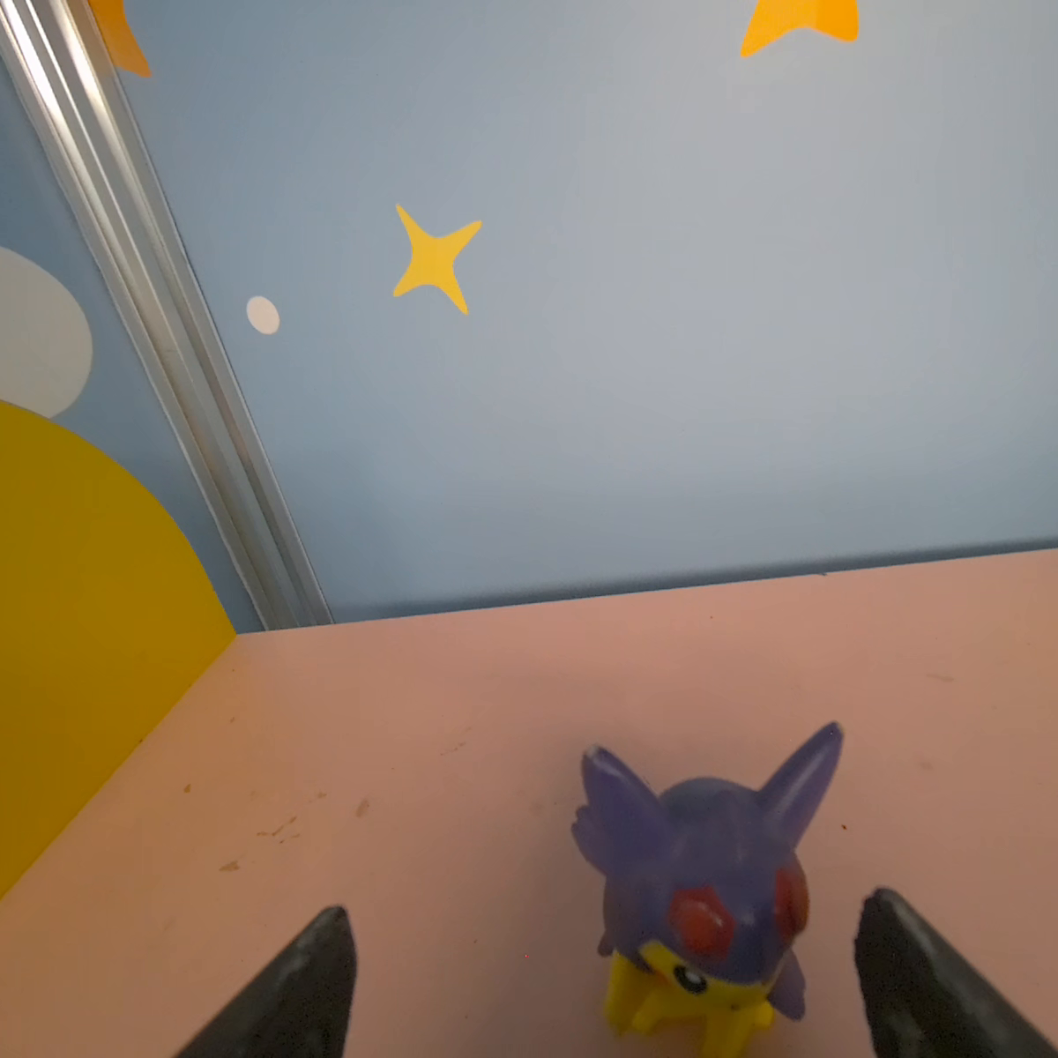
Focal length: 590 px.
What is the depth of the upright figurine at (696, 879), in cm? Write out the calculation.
True span ≈ 3.7 cm
Opposite edges: (591, 865), (809, 895)
Apparent span = √((809 − 591)² + (895 − 865)²) = 220 px
Depth = focal length × true span ÷ apparent span = 590 × 3.7 ÷ 220 = 9.9 cm
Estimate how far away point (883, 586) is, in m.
0.254
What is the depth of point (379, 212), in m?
0.320
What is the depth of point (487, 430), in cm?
37.2
